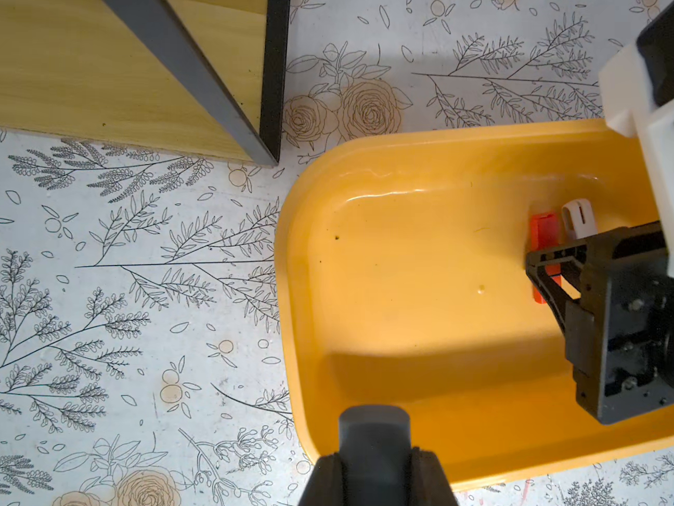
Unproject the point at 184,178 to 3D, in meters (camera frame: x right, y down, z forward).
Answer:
(-0.088, -0.040, 0.217)

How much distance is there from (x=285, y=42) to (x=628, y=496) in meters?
0.376

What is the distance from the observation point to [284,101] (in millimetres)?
217

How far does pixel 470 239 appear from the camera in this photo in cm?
22.0

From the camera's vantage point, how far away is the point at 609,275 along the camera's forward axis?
12.1cm

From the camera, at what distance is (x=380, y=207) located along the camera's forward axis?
0.218 meters

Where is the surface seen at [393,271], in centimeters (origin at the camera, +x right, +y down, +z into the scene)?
(3.7, 1.1, 21.9)

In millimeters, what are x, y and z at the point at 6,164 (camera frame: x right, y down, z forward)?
(-182, -45, 213)

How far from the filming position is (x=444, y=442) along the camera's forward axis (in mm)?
206

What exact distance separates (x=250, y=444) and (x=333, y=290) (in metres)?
0.107

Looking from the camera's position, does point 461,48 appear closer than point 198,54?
No

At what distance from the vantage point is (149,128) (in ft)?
0.677

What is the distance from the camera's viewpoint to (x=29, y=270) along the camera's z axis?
0.706ft

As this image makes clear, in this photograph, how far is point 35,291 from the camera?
0.708 feet

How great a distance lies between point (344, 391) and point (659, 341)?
162 mm

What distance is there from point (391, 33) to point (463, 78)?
0.170 ft

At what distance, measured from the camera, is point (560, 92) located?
0.733 feet

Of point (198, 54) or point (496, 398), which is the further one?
point (496, 398)

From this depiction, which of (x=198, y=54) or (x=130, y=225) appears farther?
(x=130, y=225)

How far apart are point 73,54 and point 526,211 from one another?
276mm

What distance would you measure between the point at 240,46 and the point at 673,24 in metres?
0.194
